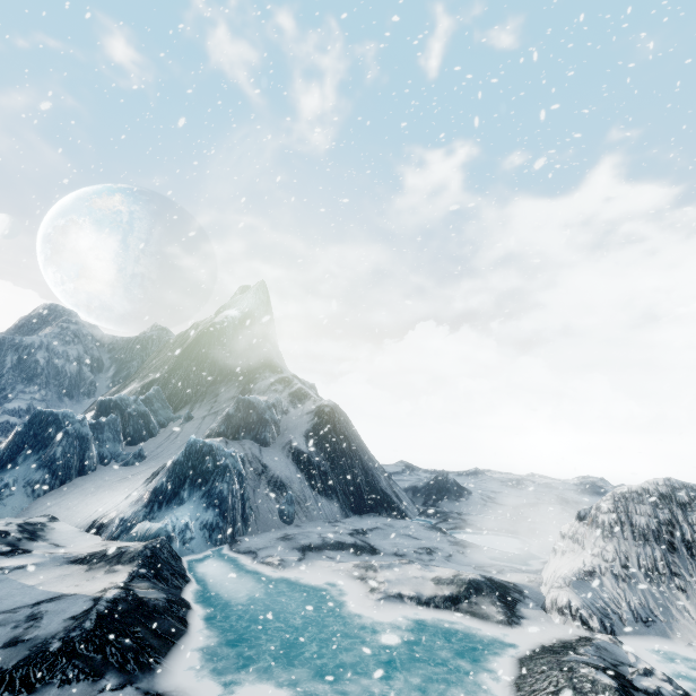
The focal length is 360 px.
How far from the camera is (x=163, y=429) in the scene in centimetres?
3858

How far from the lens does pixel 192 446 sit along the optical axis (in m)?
26.0

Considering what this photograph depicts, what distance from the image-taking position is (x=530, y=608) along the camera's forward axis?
14.3 metres

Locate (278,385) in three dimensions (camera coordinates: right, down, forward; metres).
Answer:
(-8.56, 4.77, 44.27)

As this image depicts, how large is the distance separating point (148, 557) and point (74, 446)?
62.9ft

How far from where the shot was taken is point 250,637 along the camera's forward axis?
1171cm

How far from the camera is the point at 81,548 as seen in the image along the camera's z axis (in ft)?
58.4

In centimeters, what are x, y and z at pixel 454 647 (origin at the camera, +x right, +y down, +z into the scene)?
(342, 968, 1175)

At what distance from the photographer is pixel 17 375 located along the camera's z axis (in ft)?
202

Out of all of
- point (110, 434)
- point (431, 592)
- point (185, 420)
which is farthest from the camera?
point (185, 420)

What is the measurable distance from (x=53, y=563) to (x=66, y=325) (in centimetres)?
7825

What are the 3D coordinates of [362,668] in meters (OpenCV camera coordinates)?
(0.39, 9.14, 10.36)

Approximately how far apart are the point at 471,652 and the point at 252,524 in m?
16.7

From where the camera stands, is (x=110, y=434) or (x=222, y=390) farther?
(x=222, y=390)

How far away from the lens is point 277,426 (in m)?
35.0

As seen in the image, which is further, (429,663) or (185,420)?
(185,420)

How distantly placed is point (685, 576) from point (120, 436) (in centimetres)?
4012

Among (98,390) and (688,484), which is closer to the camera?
(688,484)

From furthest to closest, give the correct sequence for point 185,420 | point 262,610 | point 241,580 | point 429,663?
point 185,420 → point 241,580 → point 262,610 → point 429,663

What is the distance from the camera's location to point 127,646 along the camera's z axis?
371 inches

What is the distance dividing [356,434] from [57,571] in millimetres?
28131

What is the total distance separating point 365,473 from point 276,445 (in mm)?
8942

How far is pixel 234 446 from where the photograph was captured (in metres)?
30.9
